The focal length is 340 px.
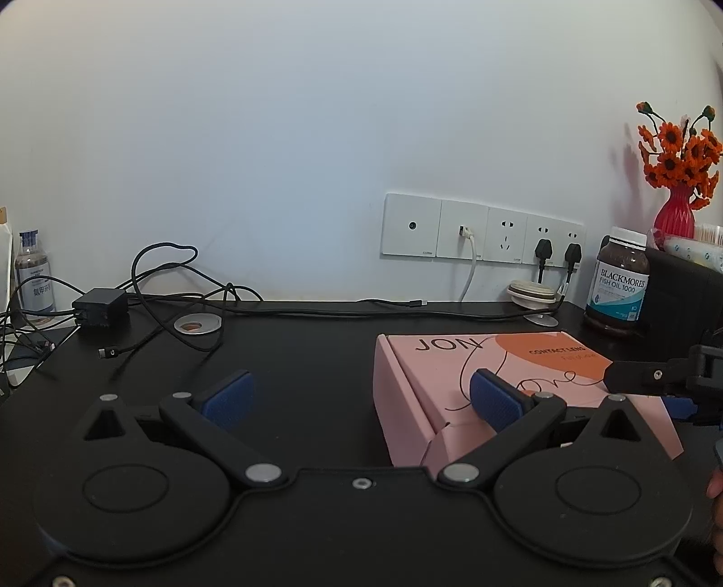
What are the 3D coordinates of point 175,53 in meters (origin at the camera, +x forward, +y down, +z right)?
(0.334, -0.345, -0.267)

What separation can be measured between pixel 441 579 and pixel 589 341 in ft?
1.561

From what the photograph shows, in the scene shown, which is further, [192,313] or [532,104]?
[532,104]

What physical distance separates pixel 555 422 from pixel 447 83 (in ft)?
1.678

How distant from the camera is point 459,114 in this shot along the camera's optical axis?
0.450 m

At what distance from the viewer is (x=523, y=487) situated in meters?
0.051

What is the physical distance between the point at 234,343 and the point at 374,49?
1.441 feet

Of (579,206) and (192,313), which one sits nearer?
(192,313)

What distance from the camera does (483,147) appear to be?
47.3 cm

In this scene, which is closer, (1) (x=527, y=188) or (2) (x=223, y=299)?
(2) (x=223, y=299)

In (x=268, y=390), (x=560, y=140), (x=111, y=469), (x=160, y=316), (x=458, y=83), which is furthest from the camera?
(x=560, y=140)

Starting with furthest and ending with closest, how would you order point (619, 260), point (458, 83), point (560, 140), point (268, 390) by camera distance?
1. point (560, 140)
2. point (458, 83)
3. point (619, 260)
4. point (268, 390)

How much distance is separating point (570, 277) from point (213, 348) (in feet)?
1.993

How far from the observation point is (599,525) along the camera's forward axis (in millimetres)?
36

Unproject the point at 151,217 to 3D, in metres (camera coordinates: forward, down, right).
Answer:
(0.397, -0.107, -0.293)

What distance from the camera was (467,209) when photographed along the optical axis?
1.609ft

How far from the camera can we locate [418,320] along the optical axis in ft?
1.415

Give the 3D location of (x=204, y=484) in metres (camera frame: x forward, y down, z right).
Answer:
(0.052, 0.036, -0.030)

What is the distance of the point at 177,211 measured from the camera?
40.4 centimetres

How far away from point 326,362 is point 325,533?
268 millimetres

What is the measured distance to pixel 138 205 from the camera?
38.7cm

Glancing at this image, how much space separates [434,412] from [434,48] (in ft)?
1.694

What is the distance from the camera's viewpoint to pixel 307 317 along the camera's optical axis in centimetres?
41.5
